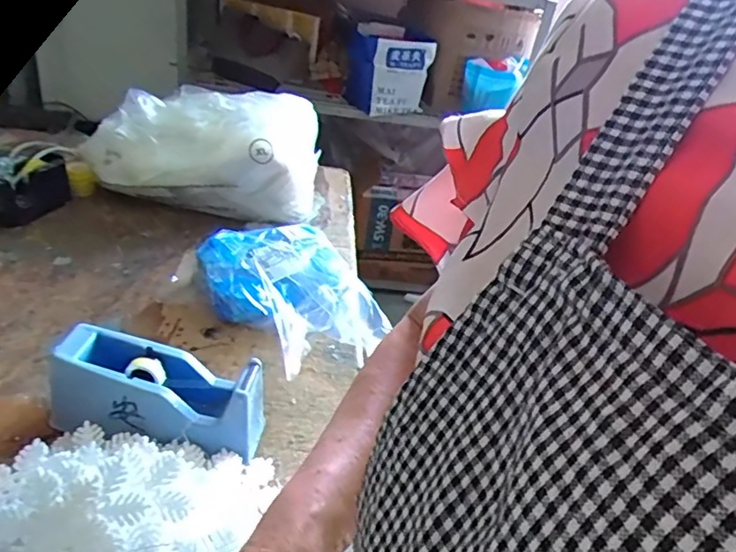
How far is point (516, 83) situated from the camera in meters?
1.748

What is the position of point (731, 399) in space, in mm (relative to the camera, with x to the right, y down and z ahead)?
(65, 22, 102)

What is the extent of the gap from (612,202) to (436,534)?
102 mm

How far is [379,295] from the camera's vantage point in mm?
2221

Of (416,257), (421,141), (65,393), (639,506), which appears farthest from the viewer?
(421,141)

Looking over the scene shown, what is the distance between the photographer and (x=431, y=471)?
162mm

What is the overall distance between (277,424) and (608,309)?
1.799 feet

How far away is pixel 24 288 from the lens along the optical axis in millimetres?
759

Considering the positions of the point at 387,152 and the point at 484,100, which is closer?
the point at 484,100

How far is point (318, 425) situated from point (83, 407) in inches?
9.54

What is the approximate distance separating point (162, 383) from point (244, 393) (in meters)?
0.094

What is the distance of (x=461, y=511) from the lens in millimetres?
148

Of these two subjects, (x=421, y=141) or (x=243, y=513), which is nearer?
(x=243, y=513)

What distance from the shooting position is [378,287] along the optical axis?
220.7cm

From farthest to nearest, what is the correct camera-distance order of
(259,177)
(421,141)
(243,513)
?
(421,141) → (259,177) → (243,513)

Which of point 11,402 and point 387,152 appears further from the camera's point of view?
point 387,152

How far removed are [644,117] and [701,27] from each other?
3.3 centimetres

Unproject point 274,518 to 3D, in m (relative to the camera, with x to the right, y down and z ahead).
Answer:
(-0.043, 0.113, 0.264)

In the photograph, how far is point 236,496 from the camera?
0.528m

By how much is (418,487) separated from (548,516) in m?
0.053

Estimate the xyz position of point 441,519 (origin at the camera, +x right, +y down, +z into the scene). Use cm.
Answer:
(1.9, 6.4, 15.0)

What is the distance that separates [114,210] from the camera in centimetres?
95.1

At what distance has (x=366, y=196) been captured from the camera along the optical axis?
2007mm
